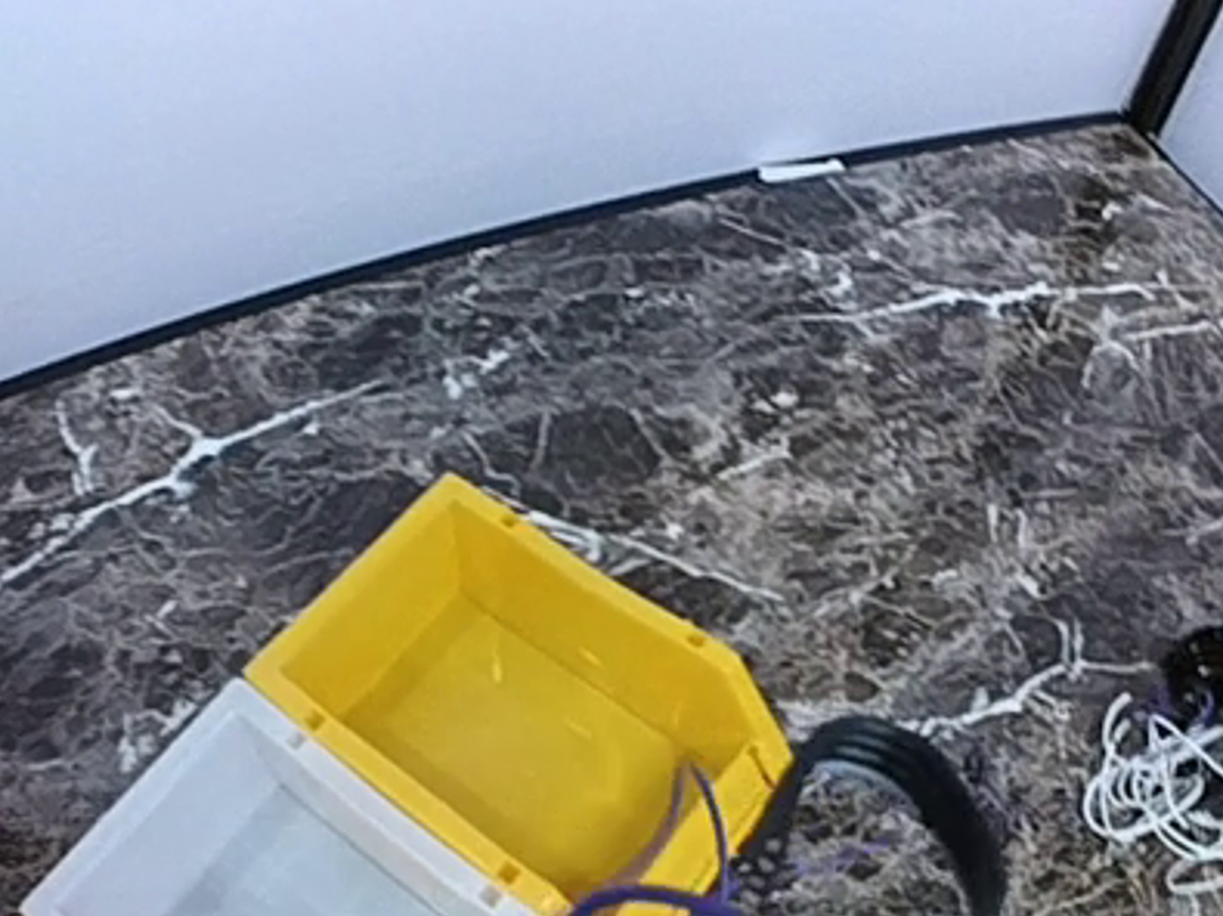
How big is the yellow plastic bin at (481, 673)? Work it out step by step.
True span ≈ 16.3 cm
Opposite edges: (356, 562), (666, 809)
Span in the image = √((666 − 356)² + (809 − 562)²) = 396 px
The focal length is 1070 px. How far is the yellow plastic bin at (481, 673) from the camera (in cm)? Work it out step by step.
Depth = focal length × true span ÷ span in the image = 1070 × 16.3 ÷ 396 = 44.0 cm
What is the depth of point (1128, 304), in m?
0.656
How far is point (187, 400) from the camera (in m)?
0.529
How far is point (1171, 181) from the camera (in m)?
0.753
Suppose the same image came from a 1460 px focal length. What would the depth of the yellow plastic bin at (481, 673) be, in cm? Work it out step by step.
Depth = focal length × true span ÷ span in the image = 1460 × 16.3 ÷ 396 = 60.1 cm
